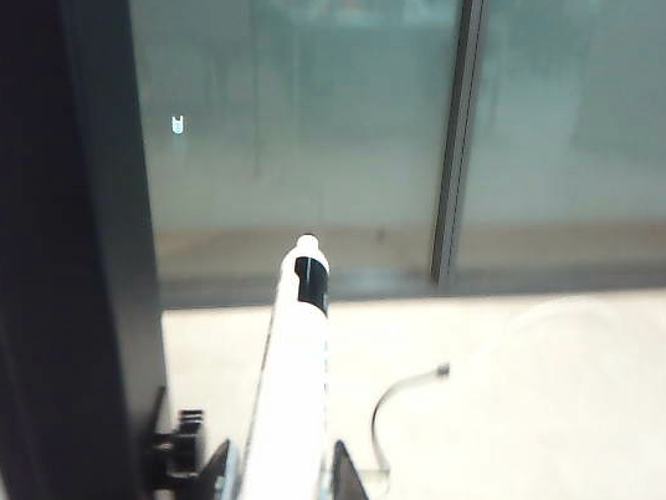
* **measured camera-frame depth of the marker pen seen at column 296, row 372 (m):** 0.1
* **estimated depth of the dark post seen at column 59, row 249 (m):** 0.1
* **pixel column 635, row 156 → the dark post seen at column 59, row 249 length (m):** 2.0
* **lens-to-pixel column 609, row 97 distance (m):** 1.7
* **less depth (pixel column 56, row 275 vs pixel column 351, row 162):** pixel column 56, row 275
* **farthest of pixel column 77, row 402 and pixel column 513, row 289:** pixel column 513, row 289
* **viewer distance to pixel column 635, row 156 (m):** 1.8
